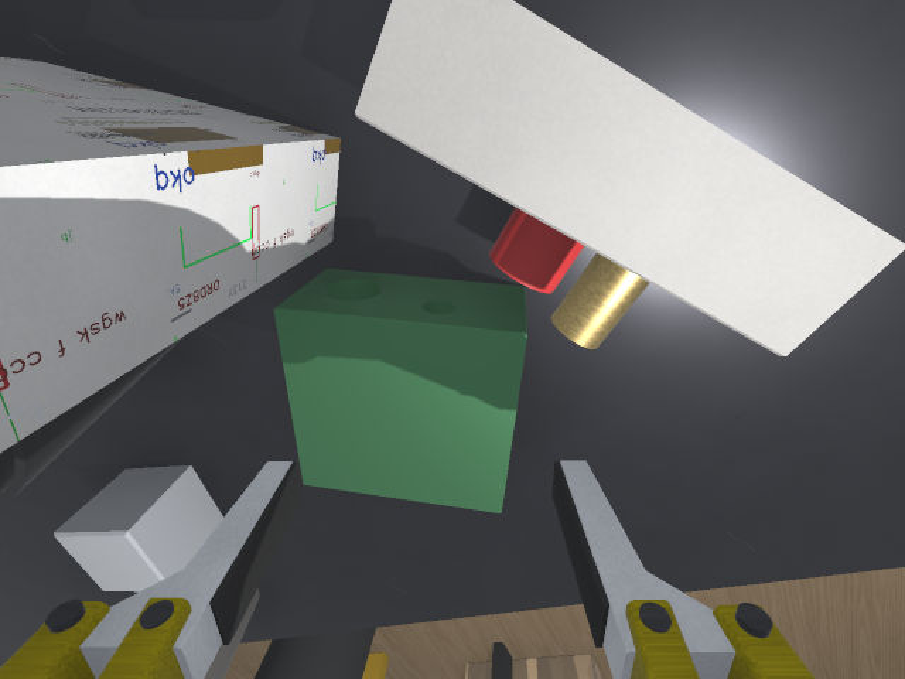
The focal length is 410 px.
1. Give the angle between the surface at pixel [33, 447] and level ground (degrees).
81
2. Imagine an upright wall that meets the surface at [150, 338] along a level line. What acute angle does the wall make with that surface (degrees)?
0
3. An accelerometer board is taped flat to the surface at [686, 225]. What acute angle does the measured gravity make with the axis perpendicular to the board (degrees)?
0
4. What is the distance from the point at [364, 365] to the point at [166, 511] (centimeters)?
16
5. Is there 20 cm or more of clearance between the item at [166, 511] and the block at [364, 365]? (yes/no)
No
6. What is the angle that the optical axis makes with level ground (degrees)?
61
